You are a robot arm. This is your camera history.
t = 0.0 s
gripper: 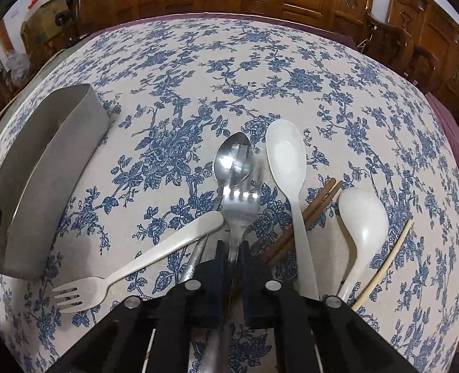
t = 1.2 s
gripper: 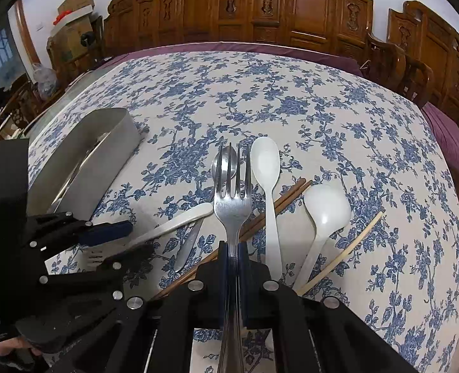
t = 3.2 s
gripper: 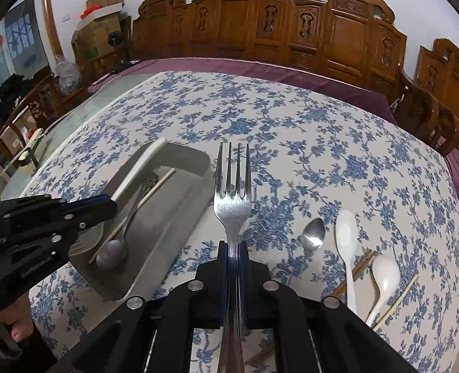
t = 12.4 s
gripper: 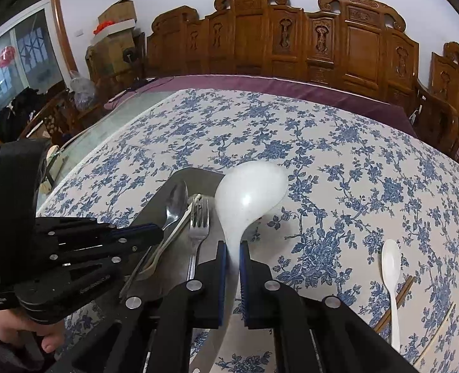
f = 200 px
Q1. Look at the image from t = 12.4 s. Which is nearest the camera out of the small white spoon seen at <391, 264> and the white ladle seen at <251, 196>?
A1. the white ladle

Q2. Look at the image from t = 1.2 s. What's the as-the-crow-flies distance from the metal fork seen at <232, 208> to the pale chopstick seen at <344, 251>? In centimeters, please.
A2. 11.5 centimeters

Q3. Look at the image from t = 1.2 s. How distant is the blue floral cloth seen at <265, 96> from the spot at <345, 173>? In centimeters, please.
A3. 18.9 centimeters

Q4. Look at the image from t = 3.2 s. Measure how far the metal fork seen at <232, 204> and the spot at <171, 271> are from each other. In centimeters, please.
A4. 13.1 centimeters

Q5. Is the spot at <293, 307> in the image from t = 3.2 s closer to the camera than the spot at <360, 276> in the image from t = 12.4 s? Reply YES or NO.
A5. YES

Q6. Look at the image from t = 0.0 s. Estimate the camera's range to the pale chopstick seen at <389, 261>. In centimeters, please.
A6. 11.3 centimeters

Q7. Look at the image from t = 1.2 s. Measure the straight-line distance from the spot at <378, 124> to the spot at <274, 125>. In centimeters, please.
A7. 20.5 centimeters

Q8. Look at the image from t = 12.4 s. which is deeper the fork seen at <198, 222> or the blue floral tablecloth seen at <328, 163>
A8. the blue floral tablecloth

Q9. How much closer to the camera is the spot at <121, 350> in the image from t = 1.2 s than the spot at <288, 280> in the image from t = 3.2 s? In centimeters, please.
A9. 15.5 centimeters

